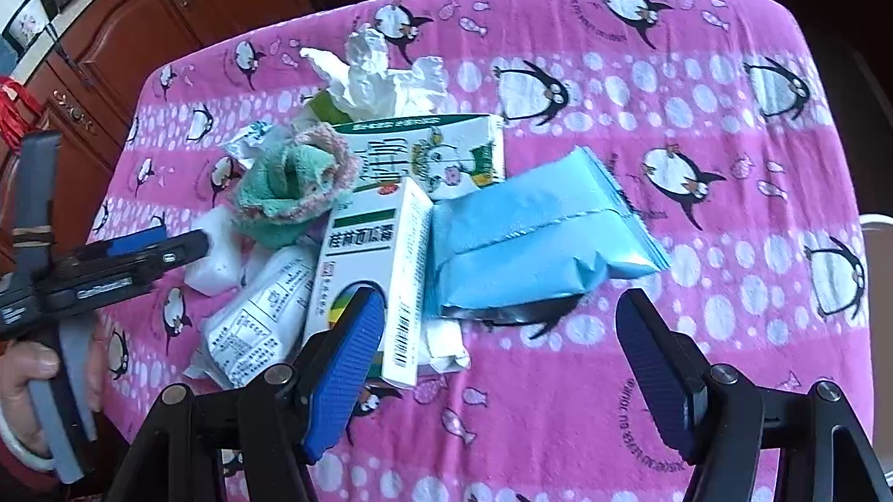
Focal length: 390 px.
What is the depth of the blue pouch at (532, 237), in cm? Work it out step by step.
Physical span ≈ 6.0 cm
Opposite edges: (514, 177), (551, 298)
Span in pixels = √((551 - 514)² + (298 - 177)²) = 127 px
Distance from the camera = focal length · physical span / span in pixels = 390 · 6.0 / 127 = 18.4 cm
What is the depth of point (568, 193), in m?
0.185
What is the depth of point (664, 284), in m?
0.194
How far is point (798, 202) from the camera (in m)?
0.195
